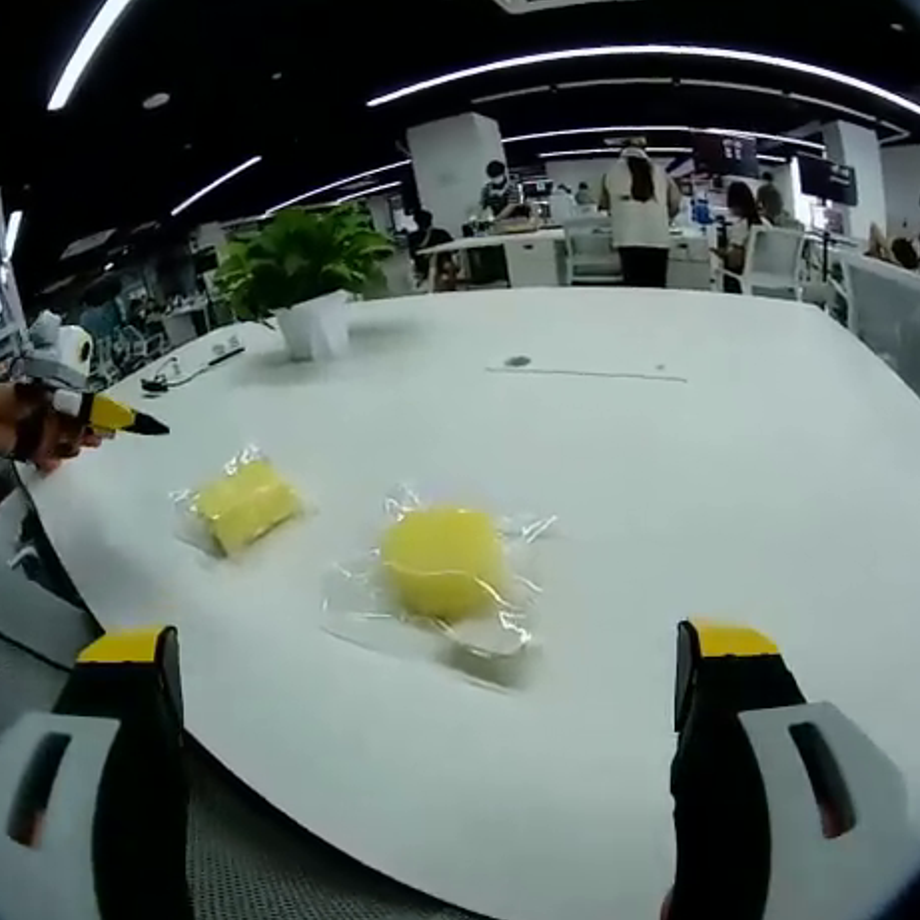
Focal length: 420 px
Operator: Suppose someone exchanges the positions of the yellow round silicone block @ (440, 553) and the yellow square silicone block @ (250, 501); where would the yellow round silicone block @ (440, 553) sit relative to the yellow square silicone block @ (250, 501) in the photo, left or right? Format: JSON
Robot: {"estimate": "left"}
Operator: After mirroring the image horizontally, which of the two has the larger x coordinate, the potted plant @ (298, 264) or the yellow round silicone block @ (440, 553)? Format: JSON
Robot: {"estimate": "the potted plant"}
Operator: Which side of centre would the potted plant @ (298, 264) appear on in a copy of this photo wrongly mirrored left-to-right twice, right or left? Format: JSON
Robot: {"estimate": "left"}
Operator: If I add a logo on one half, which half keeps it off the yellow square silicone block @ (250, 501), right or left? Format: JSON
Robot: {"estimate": "right"}
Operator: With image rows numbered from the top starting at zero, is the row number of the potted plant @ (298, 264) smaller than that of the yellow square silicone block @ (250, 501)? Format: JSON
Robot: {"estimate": "yes"}
